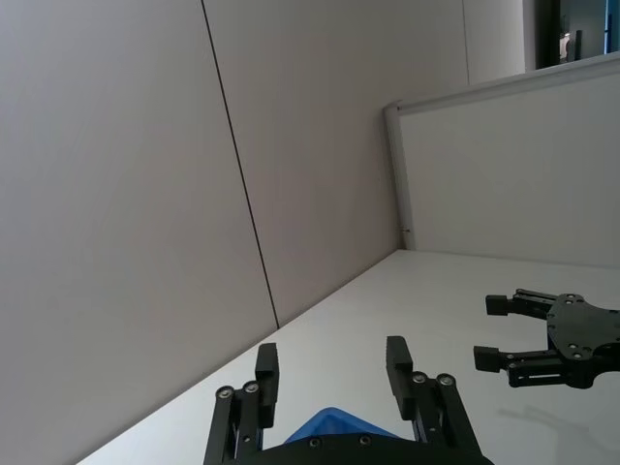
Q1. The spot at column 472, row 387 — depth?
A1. 18.2in.

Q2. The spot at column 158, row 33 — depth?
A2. 20.2in.

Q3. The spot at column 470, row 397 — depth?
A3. 17.6in.

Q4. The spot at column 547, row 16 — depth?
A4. 70.7in.

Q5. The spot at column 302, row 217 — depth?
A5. 28.9in.

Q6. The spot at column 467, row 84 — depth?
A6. 47.8in.

